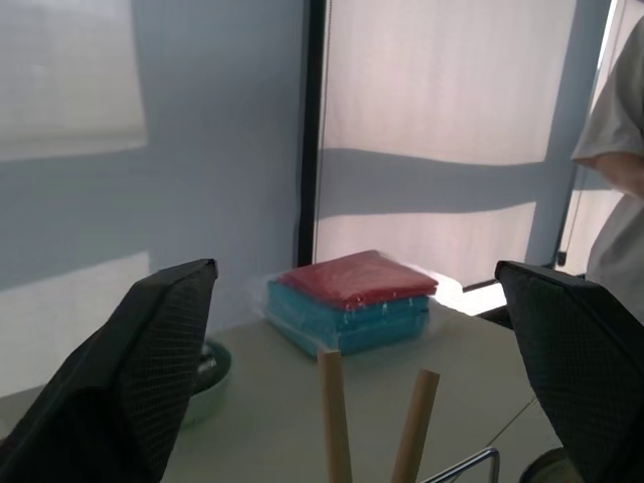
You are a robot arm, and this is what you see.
**how far the person seen at column 616, row 151 from point column 349, row 149
Report lengths in millimetres. Roughly is fine.**
About 565 mm

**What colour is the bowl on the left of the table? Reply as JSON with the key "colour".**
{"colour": "green"}

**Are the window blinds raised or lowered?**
The window blinds are lowered.

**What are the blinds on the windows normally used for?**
Blocking sunlight

